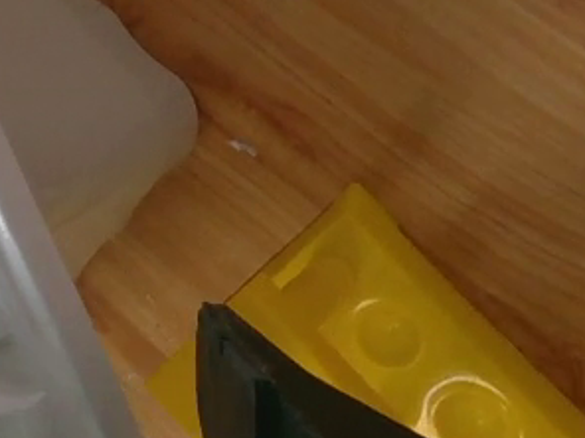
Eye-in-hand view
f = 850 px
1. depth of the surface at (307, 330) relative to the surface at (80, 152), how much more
5.6 centimetres
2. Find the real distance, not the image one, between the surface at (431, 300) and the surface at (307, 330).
3.7 centimetres
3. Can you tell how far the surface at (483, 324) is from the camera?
26.0 centimetres
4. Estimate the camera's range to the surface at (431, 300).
25.4 centimetres
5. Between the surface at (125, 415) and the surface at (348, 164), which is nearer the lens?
the surface at (125, 415)
